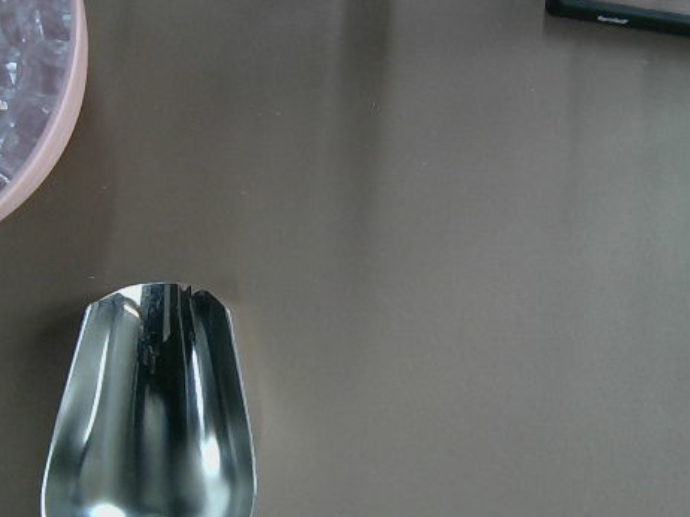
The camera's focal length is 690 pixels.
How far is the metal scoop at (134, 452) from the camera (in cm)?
32.0
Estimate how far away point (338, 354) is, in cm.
35.8
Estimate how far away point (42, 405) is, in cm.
35.0
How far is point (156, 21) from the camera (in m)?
0.357
